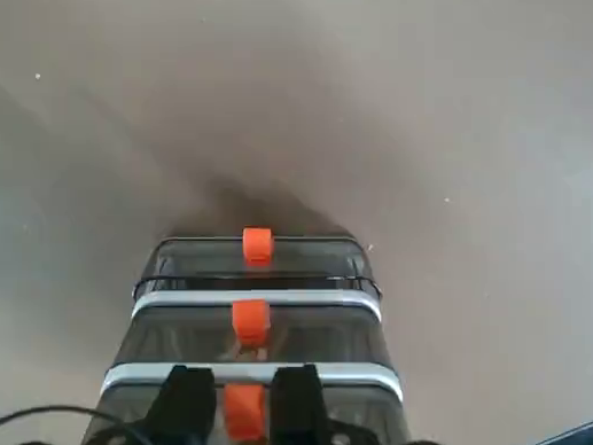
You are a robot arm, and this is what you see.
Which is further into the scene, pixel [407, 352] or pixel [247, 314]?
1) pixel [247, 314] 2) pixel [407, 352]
2

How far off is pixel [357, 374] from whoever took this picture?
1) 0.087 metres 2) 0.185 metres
2

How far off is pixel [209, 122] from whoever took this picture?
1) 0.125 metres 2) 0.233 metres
2

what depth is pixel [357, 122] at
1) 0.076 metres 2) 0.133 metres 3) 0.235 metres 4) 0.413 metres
3

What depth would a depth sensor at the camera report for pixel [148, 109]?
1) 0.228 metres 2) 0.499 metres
1

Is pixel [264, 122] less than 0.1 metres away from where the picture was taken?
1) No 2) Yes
1

